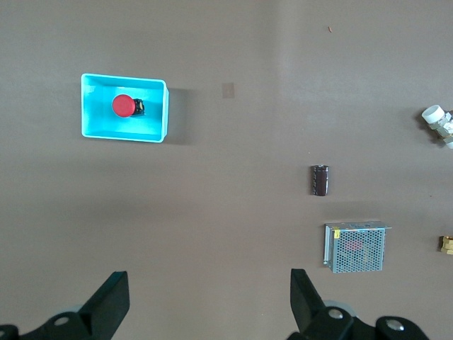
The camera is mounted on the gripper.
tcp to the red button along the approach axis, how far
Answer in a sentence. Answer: Moving straight along its axis, the tool tip reaches the level of the red button after 32.1 centimeters.
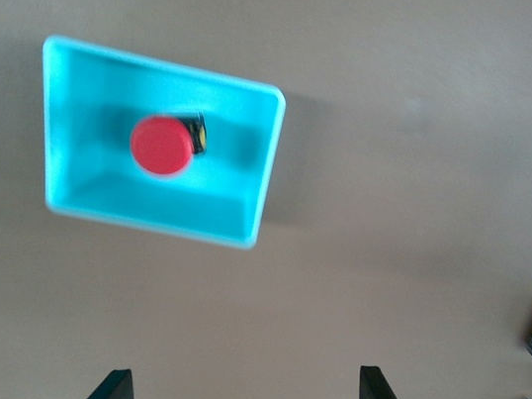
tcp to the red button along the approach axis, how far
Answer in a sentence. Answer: Moving straight along its axis, the tool tip reaches the level of the red button after 7.7 centimeters.
